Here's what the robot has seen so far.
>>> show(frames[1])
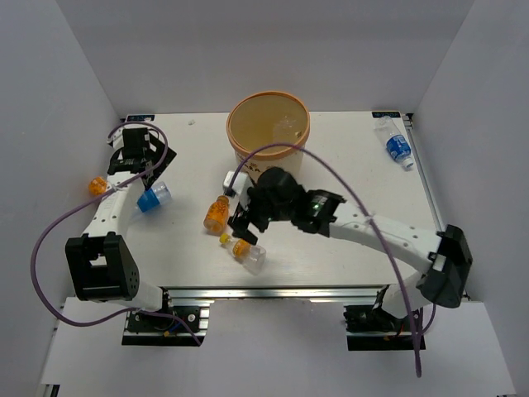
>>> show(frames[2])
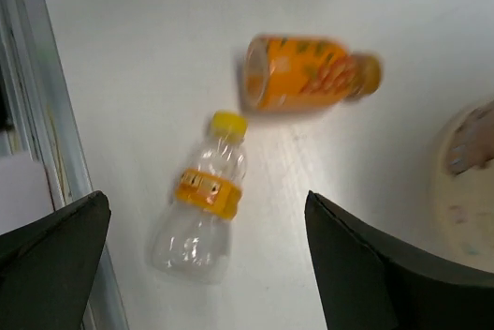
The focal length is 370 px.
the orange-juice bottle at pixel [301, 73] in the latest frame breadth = 6.3cm
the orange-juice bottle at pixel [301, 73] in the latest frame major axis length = 12.3cm
